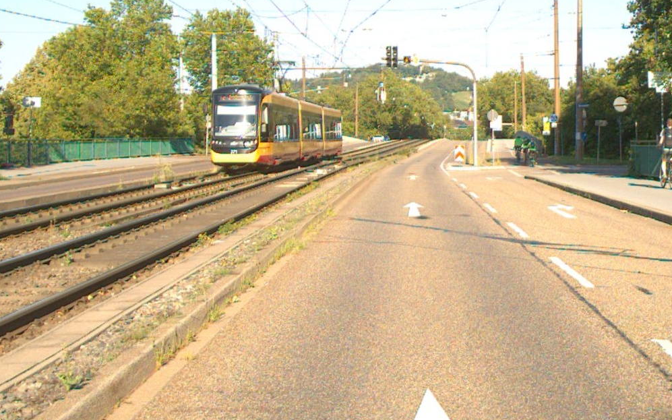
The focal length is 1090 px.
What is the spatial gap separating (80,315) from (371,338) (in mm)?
2752

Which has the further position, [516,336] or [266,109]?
[266,109]

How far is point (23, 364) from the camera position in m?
7.07

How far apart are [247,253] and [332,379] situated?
20.8 ft

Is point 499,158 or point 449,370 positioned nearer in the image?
point 449,370

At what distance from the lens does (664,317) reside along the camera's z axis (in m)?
9.42

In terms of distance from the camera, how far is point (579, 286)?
1129cm

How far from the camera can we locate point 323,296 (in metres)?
10.8

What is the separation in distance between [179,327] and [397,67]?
1978 inches

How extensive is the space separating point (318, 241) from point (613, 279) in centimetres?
578

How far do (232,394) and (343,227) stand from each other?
12.6m

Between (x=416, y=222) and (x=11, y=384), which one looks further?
(x=416, y=222)

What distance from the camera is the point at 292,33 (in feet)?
147

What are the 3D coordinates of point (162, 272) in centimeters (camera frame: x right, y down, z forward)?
(-198, 68, 1280)

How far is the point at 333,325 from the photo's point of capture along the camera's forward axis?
354 inches

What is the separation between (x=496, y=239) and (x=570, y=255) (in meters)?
2.51

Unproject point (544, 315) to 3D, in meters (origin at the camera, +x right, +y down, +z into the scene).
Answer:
(1.86, 0.90, 9.65)

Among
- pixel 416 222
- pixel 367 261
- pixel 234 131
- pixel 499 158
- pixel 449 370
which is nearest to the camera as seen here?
pixel 449 370

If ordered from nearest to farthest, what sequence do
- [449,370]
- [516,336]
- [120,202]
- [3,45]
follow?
[449,370], [516,336], [120,202], [3,45]

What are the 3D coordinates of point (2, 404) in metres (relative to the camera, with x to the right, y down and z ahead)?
(-1.73, 0.96, 5.95)

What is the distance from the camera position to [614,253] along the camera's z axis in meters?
14.7

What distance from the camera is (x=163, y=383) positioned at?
701cm

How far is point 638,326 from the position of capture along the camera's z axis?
8872 millimetres
